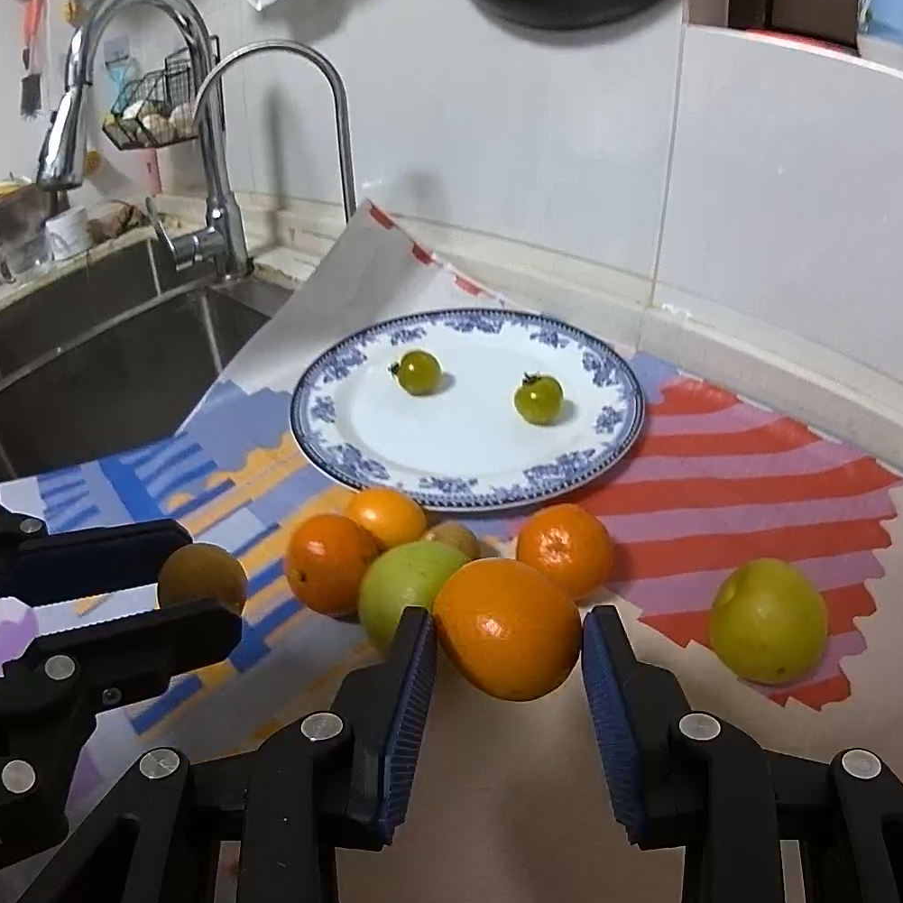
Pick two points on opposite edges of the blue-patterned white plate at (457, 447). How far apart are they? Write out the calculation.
Real size ≈ 21.4 cm
Edge pixels: (291, 410), (643, 410)
Apparent size = 643 − 291 = 352 px
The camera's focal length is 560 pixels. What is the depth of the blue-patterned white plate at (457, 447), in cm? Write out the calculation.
Distance = focal length × real size / apparent size = 560 × 21.4 / 352 = 34.0 cm
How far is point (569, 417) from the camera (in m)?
0.334
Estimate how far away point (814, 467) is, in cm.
30.6
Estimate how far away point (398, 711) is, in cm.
8.3
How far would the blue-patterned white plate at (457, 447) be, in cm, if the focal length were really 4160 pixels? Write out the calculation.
Distance = focal length × real size / apparent size = 4160 × 21.4 / 352 = 252.9 cm
